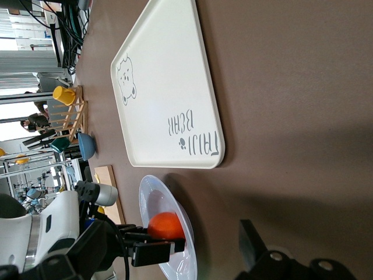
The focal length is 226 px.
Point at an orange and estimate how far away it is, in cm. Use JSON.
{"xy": [165, 225], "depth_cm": 38.3}
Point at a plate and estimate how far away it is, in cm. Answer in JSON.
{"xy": [155, 189], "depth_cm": 43.4}
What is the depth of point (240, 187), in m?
0.271
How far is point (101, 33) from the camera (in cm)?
63.7
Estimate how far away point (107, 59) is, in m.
0.635
